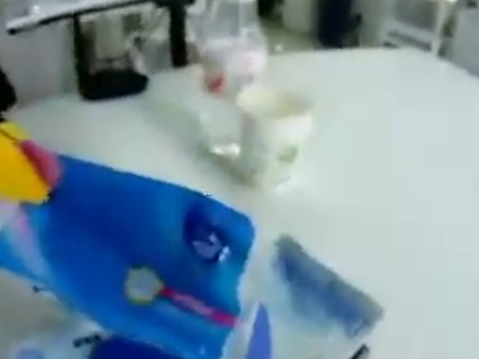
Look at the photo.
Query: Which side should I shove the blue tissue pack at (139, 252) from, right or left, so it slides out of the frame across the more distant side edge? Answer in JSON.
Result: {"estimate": "left"}
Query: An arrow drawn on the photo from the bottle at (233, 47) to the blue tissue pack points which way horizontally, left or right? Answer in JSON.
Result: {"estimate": "left"}
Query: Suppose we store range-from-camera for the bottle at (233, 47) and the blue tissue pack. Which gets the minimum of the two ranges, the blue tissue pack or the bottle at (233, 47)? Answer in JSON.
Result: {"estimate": "the blue tissue pack"}
